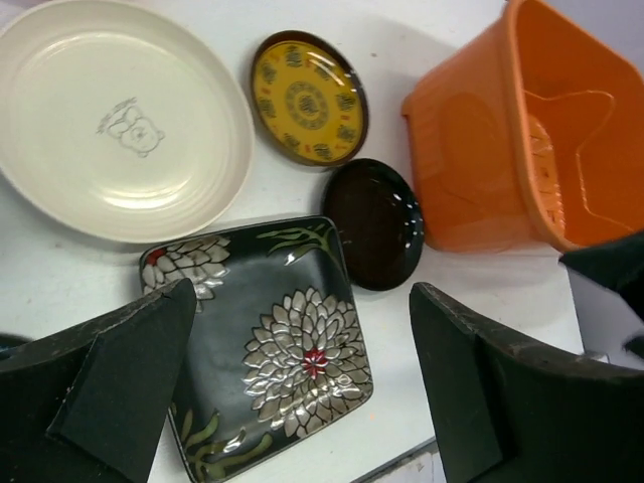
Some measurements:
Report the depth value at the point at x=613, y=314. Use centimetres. 70.2 centimetres.
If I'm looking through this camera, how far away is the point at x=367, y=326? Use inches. 17.2 inches.
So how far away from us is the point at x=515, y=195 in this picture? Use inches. 14.4 inches.
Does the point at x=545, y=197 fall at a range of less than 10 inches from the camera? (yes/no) No.
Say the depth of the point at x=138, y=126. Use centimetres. 32.7 centimetres.
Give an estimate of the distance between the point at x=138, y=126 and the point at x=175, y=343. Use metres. 0.256 metres.
